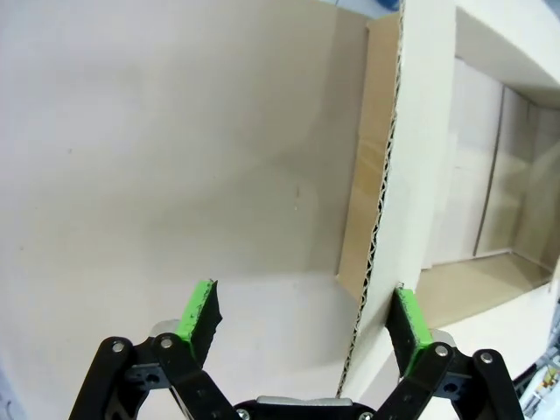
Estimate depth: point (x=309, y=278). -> Approx. 0.307 meters
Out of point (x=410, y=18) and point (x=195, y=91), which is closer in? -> Point (x=410, y=18)
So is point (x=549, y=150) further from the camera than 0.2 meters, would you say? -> Yes
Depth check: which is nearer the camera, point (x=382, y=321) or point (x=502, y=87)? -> Point (x=382, y=321)
